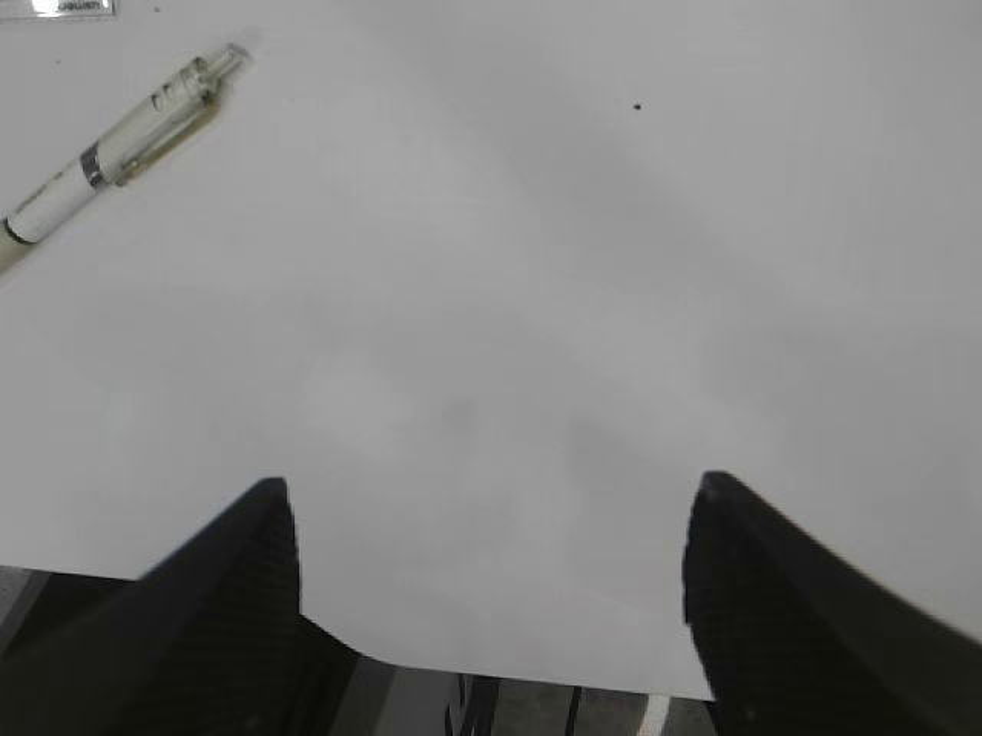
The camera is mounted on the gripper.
> How much reach is still needed along the approach axis to get level with the cream pen near x=108, y=149?
about 14.6 centimetres
> Side offset from my fingertips to the cream pen near x=108, y=149?
left 11.6 centimetres
